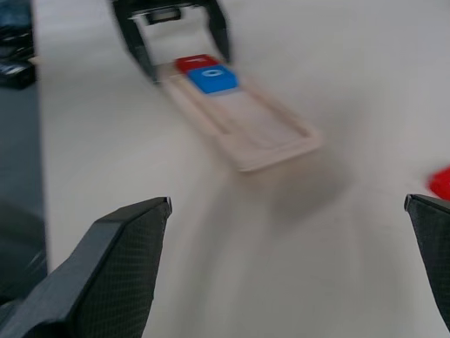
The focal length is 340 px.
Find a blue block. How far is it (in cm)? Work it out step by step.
Pixel: (215, 78)
Opposite edges: (194, 83), (234, 74)
Size in the image = sqrt((234 - 194)**2 + (83 - 74)**2) = 41 px
True size ~ 3.3 cm
Depth = focal length * true size / size in the image = 340 * 3.3 / 41 = 27.4 cm
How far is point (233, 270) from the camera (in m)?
0.164
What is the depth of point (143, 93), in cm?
27.7
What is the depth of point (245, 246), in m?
0.174
